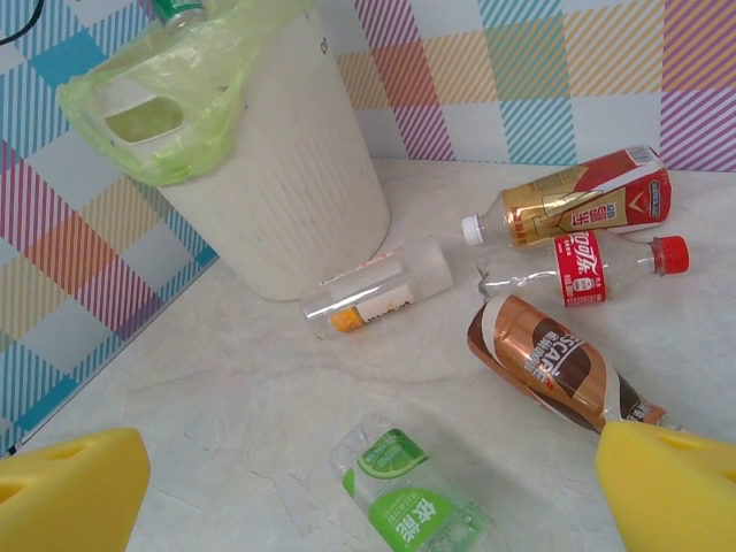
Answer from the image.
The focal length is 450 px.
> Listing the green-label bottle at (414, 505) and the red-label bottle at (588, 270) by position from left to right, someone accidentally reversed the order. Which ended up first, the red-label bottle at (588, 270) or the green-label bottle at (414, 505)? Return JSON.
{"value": "the red-label bottle"}
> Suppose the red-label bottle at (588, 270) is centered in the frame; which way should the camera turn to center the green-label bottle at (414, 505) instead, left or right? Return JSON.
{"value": "left"}
